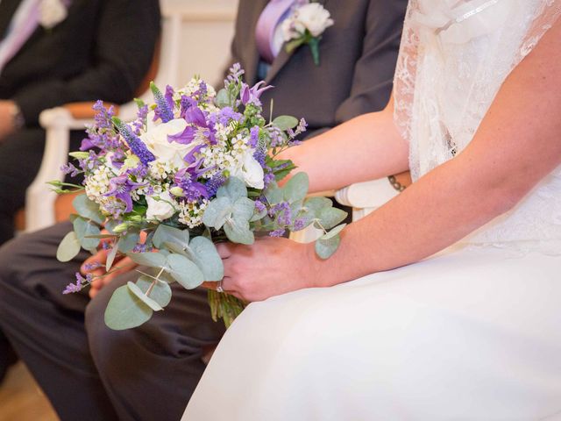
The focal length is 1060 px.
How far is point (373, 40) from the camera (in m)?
1.66
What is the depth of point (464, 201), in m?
1.12
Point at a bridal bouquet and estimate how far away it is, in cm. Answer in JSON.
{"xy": [187, 194], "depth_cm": 112.0}
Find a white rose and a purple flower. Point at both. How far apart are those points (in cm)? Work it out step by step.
White rose: pixel (163, 143), depth: about 111.6 cm
Purple flower: pixel (163, 103), depth: about 115.9 cm
Offset in the image plane: about 4.6 cm
Depth offset = 115.9 - 111.6 = 4.3 cm
Total distance = sqrt(offset in the image plane^2 + depth offset^2) = sqrt(4.6^2 + 4.3^2) = 6.3 cm
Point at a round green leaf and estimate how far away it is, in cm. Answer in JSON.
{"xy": [125, 310], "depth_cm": 113.7}
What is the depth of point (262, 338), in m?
1.11
